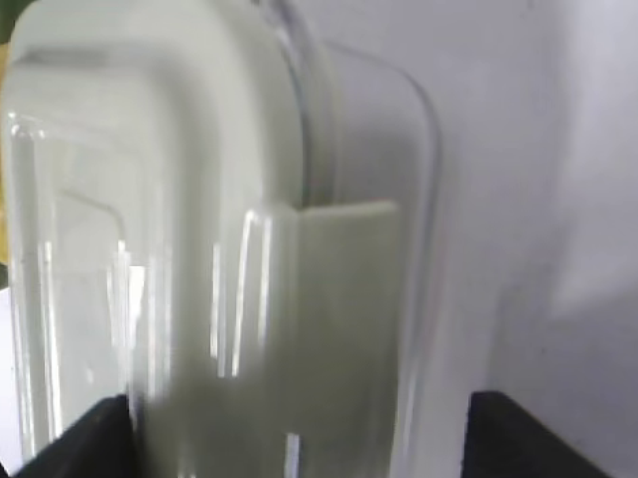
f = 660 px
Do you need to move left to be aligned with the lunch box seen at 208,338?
Yes.
